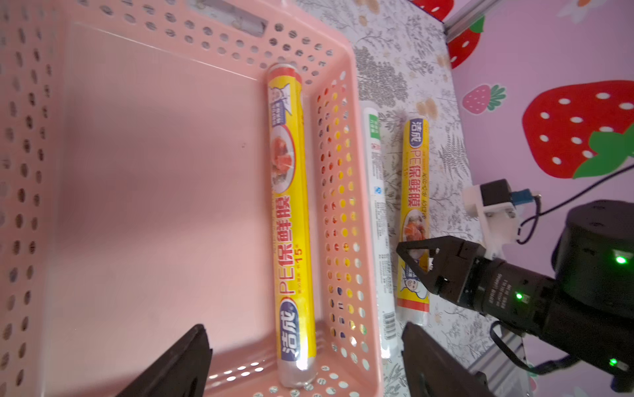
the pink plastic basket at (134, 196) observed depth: 18.8 centimeters
